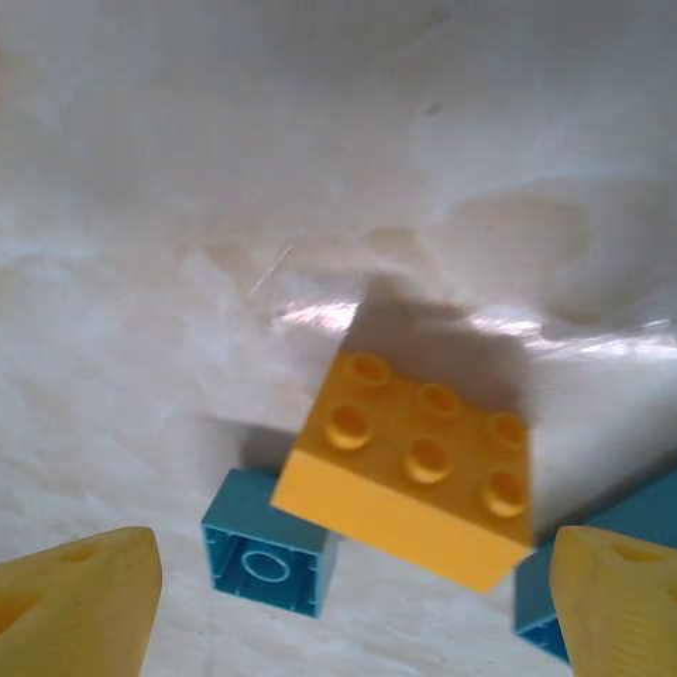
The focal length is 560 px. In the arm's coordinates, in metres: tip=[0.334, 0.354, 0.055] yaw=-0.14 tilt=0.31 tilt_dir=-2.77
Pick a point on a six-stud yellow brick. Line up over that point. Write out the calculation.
Six-stud yellow brick: at (416, 466)
Going straight down, the gripper lands at: (373, 499)
Offset right in the picture ≈ 0.006 m
Offset up in the picture ≈ 0.006 m
Picture right, in the arm's axes = (cos(yaw), sin(yaw)) = (cos(-0.14), sin(-0.14)) = (0.990, -0.140)
Picture up, in the arm's axes = (-sin(yaw), cos(yaw)) = (0.140, 0.990)
Move = offset right * picture right + offset up * picture up = 0.006 * (0.990, -0.140) + 0.006 * (0.140, 0.990) = (0.007, 0.005) m
Target = tip + move = (0.334, 0.354) + (0.007, 0.005) = (0.341, 0.359) m
Distance to move = sqrt(0.007^2 + 0.005^2) = 0.009 m
Lined up to begin with (within 0.02 m)? 0.009 < 0.02, so yes
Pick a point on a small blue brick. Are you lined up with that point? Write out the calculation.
Small blue brick: at (268, 560)
Going straight down, the gripper lands at: (373, 499)
Offset right in the picture ≈ -0.031 m
Offset up in the picture ≈ -0.049 m
Picture right, in the arm's axes = (cos(yaw), sin(yaw)) = (cos(-0.14), sin(-0.14)) = (0.990, -0.140)
Picture up, in the arm's axes = (-sin(yaw), cos(yaw)) = (0.140, 0.990)
Move = offset right * picture right + offset up * picture up = -0.031 * (0.990, -0.140) + (-0.049) * (0.140, 0.990) = (-0.038, -0.044) m
Target = tip + move = (0.334, 0.354) + (-0.038, -0.044) = (0.296, 0.310) m
Distance to move = sqrt((-0.038)^2 + (-0.044)^2) = 0.058 m
Lined up (within 0.02 m)? 0.058 >= 0.02, so no
